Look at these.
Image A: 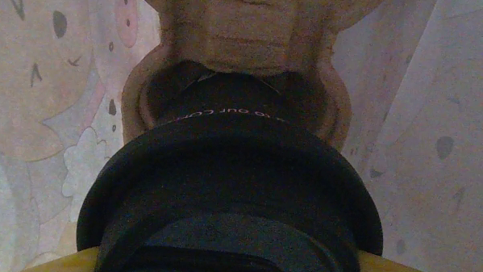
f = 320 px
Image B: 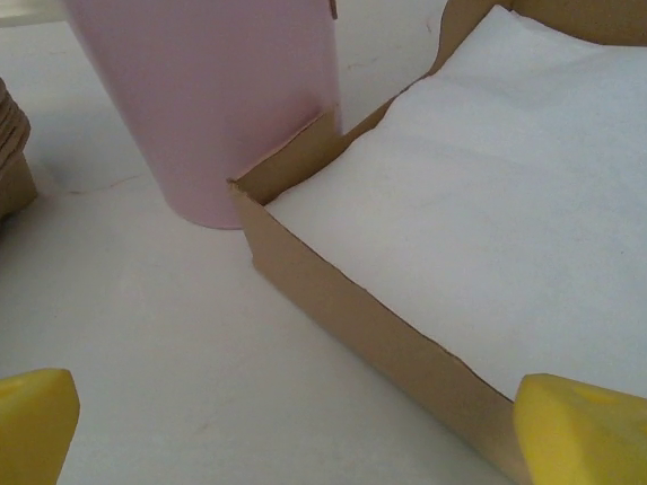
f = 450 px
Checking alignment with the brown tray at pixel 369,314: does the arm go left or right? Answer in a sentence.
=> Compared with the jaws, the brown tray at pixel 369,314 is off to the right.
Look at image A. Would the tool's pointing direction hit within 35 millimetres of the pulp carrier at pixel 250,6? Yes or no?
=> no
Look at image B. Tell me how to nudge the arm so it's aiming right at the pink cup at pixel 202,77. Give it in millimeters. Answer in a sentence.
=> The alignment correction needed for the pink cup at pixel 202,77 in the end effector's frame is 33 millimetres left and 51 millimetres up.
